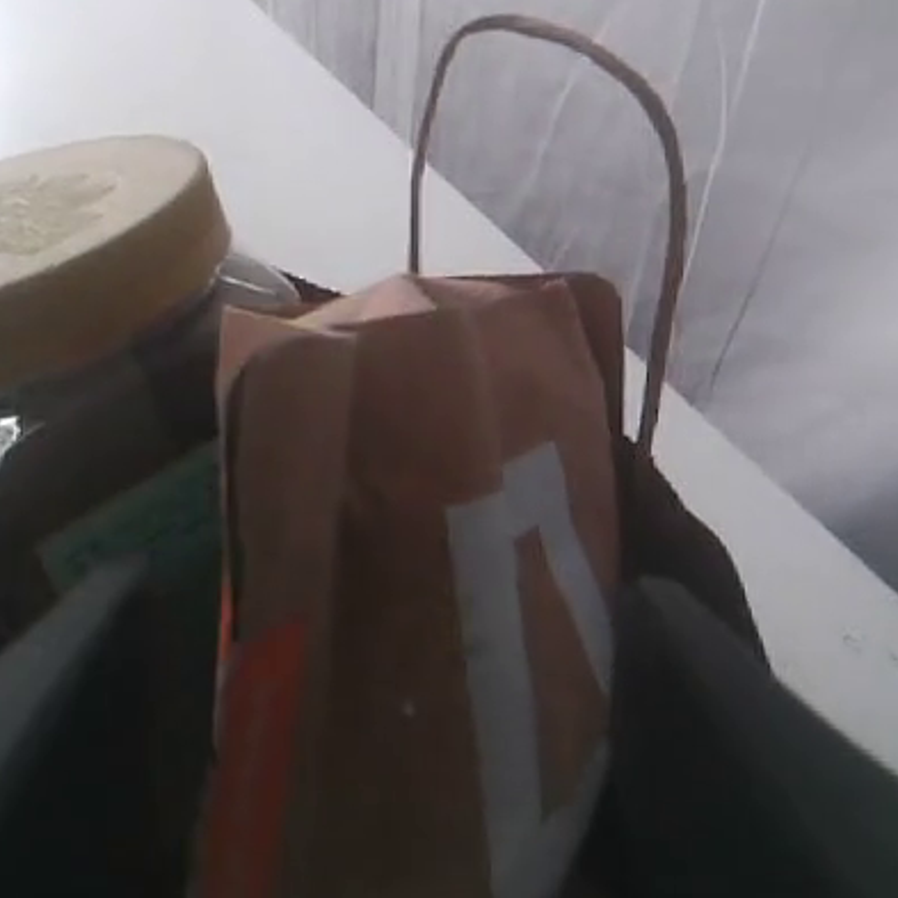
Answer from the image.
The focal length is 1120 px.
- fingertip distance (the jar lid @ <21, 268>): 13.4 cm.
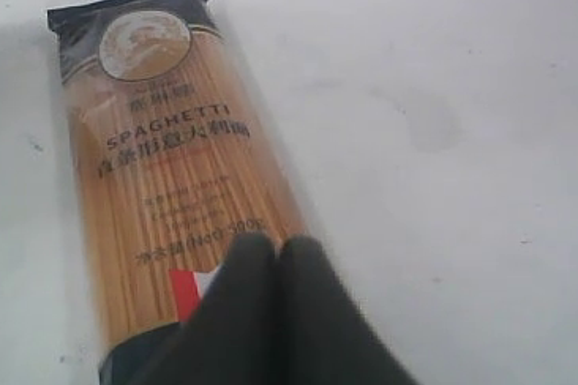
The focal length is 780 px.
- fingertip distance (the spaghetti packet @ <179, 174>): 21.9 cm.
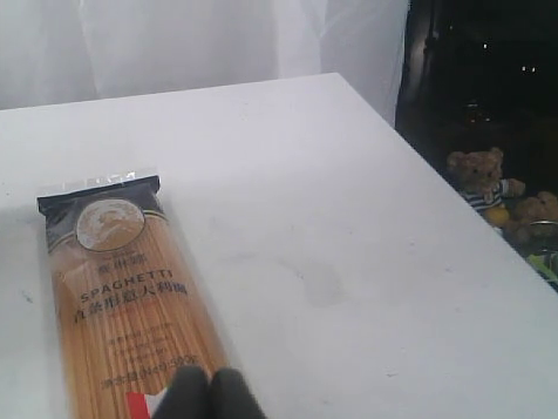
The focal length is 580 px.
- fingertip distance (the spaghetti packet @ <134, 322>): 21.8 cm.
